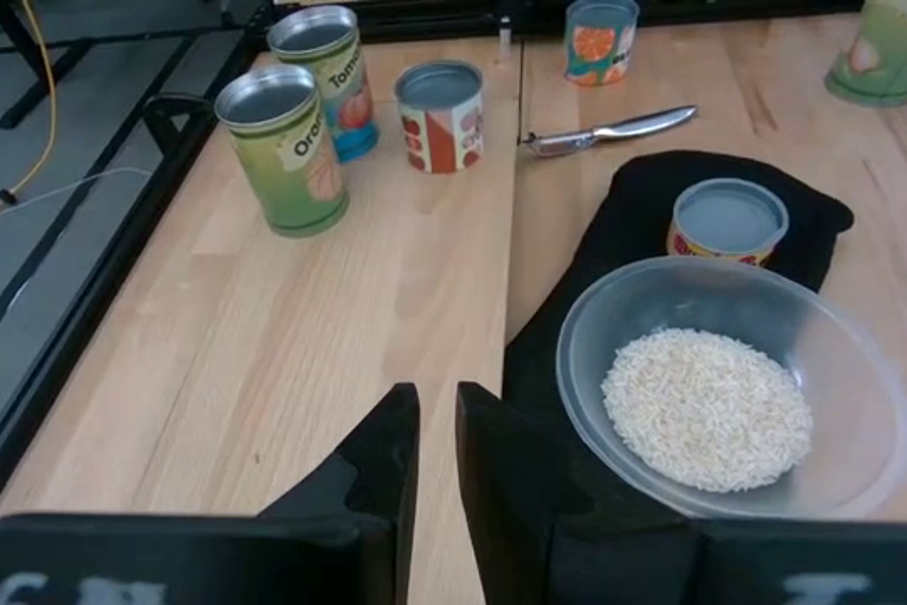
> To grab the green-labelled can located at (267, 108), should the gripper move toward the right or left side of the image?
left
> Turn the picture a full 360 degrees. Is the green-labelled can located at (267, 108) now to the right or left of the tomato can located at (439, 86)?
left
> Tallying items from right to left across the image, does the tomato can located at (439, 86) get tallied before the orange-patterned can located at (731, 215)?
no
